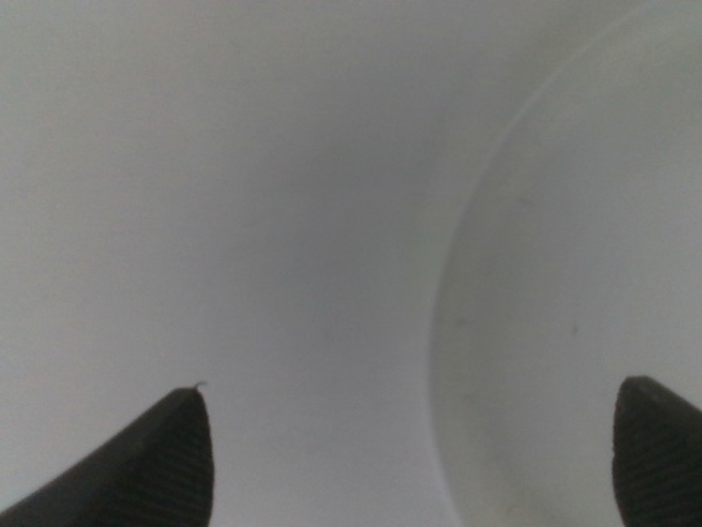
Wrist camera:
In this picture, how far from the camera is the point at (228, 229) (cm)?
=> around 17 centimeters
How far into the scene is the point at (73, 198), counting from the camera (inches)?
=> around 7 inches
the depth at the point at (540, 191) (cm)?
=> around 17 centimeters
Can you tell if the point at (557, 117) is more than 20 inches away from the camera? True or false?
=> false
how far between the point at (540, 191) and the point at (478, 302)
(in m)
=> around 0.03 meters
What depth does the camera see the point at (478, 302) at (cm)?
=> around 17 centimeters
